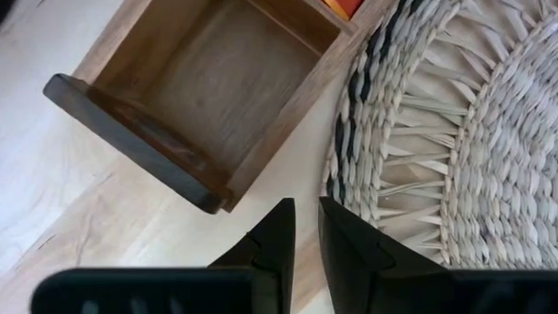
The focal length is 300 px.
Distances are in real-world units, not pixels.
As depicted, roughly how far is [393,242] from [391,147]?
0.09 metres

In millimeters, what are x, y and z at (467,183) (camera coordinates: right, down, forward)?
(100, 14, 154)

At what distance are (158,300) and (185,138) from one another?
0.392 feet

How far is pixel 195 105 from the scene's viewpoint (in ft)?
0.49

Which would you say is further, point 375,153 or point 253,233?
point 375,153

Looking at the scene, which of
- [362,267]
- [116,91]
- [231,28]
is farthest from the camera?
[231,28]

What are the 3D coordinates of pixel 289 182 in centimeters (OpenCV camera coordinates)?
(0.6, 1.3, 15.8)

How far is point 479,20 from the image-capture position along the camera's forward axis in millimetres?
151

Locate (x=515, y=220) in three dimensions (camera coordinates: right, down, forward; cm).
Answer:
(12.7, 3.4, 15.5)

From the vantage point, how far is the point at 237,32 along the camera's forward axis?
0.482 feet

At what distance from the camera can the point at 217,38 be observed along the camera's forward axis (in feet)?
0.48

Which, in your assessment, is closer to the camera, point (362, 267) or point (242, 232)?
point (362, 267)

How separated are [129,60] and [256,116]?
0.06 m

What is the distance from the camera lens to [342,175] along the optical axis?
0.15 m

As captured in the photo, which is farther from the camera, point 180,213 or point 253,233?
point 180,213

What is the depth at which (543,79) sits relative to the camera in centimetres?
15.2

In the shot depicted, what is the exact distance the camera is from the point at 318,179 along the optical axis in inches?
6.21

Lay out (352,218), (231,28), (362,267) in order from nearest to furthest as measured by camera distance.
1. (362,267)
2. (352,218)
3. (231,28)

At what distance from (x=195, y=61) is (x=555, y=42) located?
18.5 centimetres

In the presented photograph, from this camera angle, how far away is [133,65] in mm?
121

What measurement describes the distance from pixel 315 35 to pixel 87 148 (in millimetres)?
131

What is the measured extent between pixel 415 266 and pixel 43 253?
0.618ft

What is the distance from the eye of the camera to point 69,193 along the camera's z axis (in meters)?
0.16
